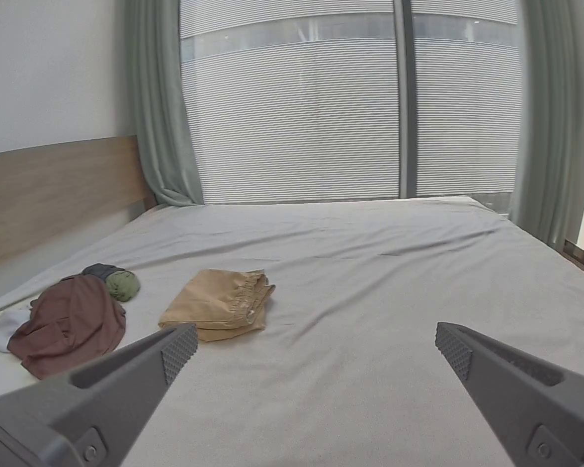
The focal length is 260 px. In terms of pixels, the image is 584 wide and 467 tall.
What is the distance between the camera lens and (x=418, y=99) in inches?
46.77

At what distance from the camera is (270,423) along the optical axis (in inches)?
14.30

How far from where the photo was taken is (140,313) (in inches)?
24.96

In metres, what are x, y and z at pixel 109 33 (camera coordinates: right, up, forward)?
(-1.140, 1.138, 1.081)

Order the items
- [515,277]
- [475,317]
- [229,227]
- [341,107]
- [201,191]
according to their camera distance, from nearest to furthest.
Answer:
[475,317]
[515,277]
[229,227]
[341,107]
[201,191]

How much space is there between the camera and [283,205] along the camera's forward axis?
146.7 cm

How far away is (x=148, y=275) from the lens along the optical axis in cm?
81.1

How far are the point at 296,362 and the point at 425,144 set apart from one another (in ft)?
4.336

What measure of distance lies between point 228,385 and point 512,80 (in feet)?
6.129

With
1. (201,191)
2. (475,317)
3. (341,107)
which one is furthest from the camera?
(201,191)

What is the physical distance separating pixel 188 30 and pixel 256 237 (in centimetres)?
143.2

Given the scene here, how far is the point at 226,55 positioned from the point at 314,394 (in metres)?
1.716

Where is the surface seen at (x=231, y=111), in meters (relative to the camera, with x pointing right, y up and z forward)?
(-0.386, 0.747, 1.475)

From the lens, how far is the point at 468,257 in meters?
0.718

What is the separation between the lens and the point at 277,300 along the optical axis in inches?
25.98

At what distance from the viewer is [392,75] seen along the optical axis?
1.257 metres

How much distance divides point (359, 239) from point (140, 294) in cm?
75.3

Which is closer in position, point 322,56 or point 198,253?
point 198,253

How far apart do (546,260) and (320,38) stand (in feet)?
5.046

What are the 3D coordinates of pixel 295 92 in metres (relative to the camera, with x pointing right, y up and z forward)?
(0.013, 0.823, 1.378)

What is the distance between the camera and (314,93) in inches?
53.83

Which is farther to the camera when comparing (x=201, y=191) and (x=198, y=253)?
(x=201, y=191)
